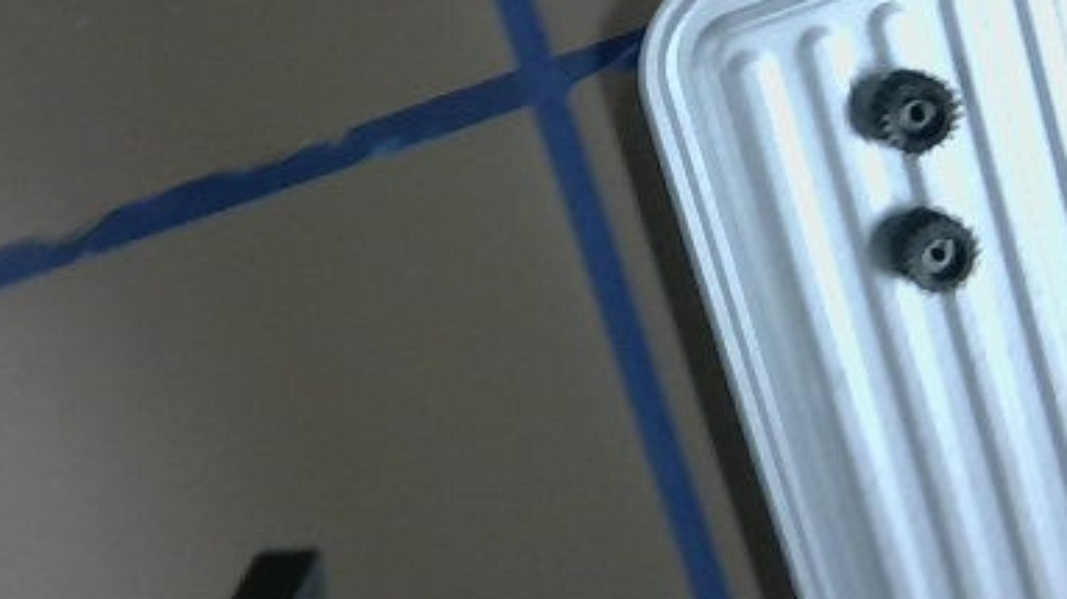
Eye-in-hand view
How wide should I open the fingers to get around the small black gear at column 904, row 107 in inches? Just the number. 1.0
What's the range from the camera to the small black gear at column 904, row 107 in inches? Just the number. 13.0
